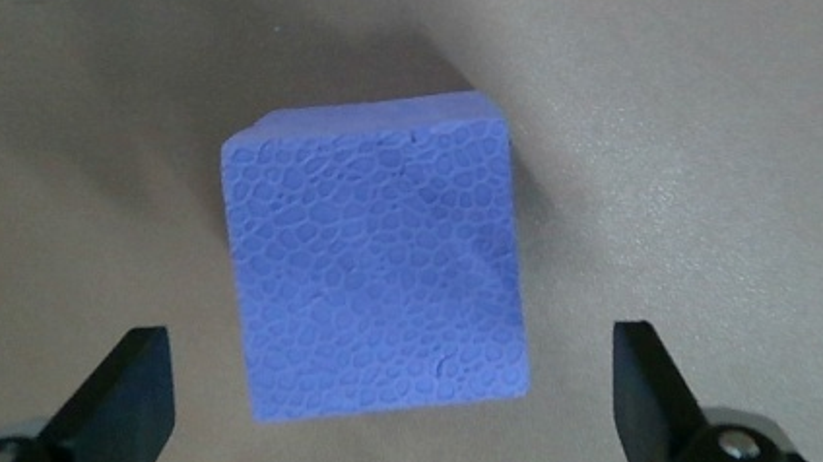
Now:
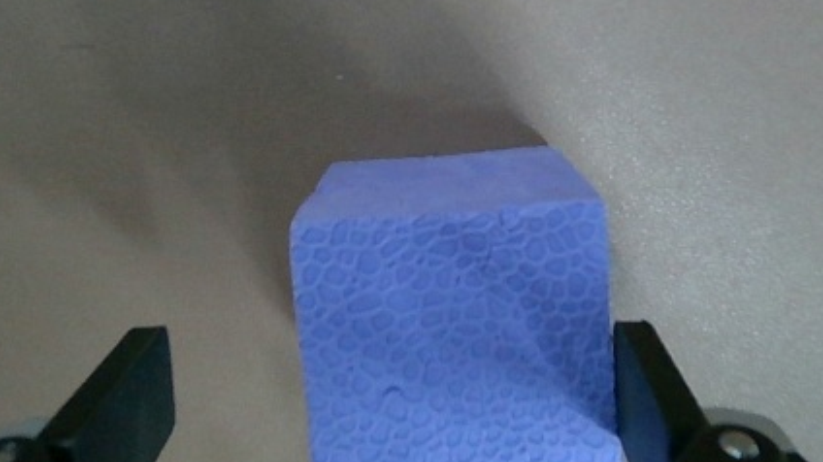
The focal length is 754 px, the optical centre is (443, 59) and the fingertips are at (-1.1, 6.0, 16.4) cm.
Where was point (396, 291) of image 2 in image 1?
[319, 204]
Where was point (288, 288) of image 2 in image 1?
[222, 207]
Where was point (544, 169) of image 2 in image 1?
[462, 104]
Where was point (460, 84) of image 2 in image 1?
[391, 34]
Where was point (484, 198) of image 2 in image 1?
[400, 122]
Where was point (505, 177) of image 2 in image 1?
[425, 109]
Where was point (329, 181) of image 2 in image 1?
[267, 119]
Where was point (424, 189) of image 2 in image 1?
[349, 119]
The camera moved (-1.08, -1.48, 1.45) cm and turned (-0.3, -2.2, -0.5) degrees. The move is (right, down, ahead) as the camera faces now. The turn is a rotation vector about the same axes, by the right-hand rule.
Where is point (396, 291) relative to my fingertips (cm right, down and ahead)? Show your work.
Match in image 1: (319, 204)
Lens distortion: small
Corrected for the turn = (319, 204) rotated by (0.3, 2.2, 0.5) degrees = (347, 198)
Disparity in y = 198 − 291 = -93 px
Pixels from centre = 198 − 59 = 139 px
Depth = (focal length × move down − pixels from centre × move ahead) ÷ disparity = (754 × (-1.48) − 139 × 1.45) ÷ (-93) = (-1115.92 − 201.55) ÷ (-93) = -1317.47 ÷ (-93) = 14.2 cm
Right of the camera = (x − centre x) × depth ÷ focal length = (396 − 443) × 14.2 ÷ 754 = -0.9 cm
Down from the camera = (y − centre y) × depth ÷ focal length = (291 − 59) × 14.2 ÷ 754 = 4.4 cm
Offset = (right, down, depth) − fingertips = (-0.9, 4.4, 14.2) − (-1.1, 6.0, 16.4) = (0.2, -1.6, -2.2) cm
Between the fingers? no
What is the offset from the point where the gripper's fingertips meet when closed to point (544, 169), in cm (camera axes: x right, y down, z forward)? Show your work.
Match in image 1: (462, 104)
Lens distortion: small
Corrected for the turn = (462, 104) rotated by (0.3, 2.2, 0.5) degrees = (491, 100)
Disparity in y = 100 − 169 = -69 px
Pixels from centre = 100 − 59 = 41 px
Depth = (focal length × move down − pixels from centre × move ahead) ÷ disparity = (754 × (-1.48) − 41 × 1.45) ÷ (-69) = (-1115.92 − 59.45) ÷ (-69) = -1175.37 ÷ (-69) = 17.0 cm
Right of the camera = (x − centre x) × depth ÷ focal length = (544 − 443) × 17.0 ÷ 754 = 2.3 cm
Down from the camera = (y − centre y) × depth ÷ focal length = (169 − 59) × 17.0 ÷ 754 = 2.5 cm
Offset = (right, down, depth) − fingertips = (2.3, 2.5, 17.0) − (-1.1, 6.0, 16.4) = (3.4, -3.5, 0.6) cm
Between the fingers? no
